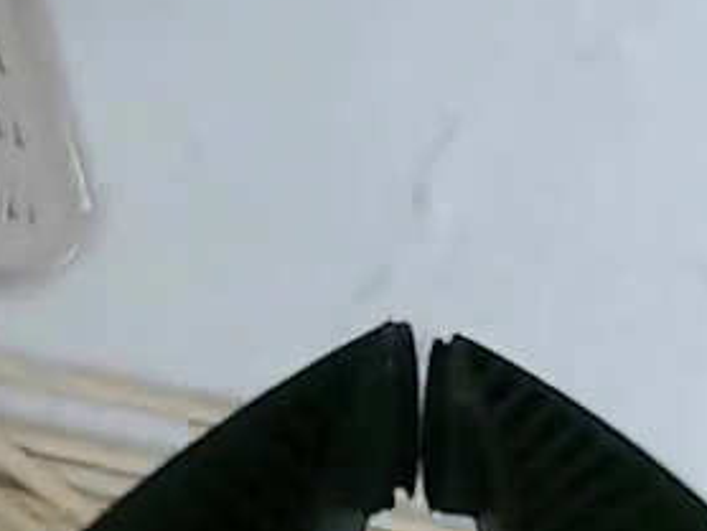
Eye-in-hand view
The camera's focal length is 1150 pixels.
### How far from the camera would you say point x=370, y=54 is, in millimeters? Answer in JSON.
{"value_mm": 290}

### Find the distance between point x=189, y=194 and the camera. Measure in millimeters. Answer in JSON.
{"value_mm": 290}

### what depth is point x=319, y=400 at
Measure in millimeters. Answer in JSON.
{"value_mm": 125}

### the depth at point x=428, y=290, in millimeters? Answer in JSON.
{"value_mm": 290}

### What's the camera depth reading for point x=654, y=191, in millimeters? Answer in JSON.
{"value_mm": 291}

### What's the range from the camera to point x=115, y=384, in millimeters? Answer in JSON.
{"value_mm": 290}

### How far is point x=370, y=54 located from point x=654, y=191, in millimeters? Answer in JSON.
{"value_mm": 81}

